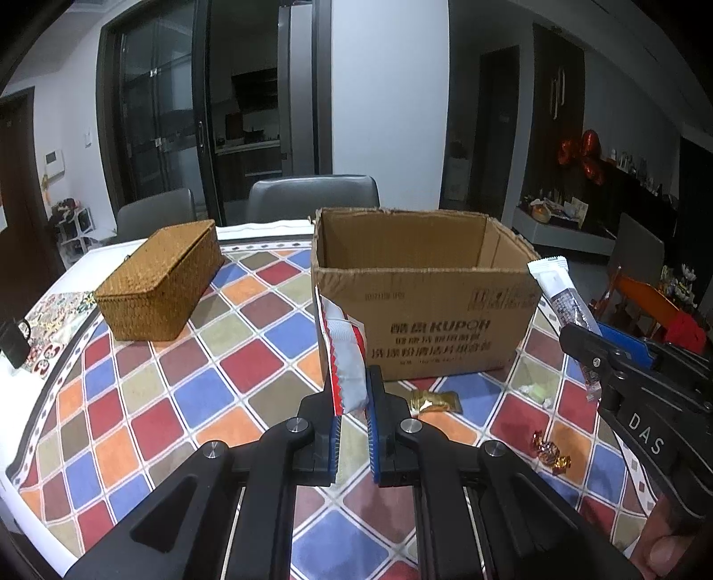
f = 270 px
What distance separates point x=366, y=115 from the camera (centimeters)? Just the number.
111.1
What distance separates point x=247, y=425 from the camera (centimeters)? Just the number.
25.3
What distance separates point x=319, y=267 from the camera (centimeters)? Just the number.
20.7
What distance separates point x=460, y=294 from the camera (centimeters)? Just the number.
22.2
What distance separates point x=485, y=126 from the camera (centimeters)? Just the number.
249.1
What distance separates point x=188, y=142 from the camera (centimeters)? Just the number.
232.0
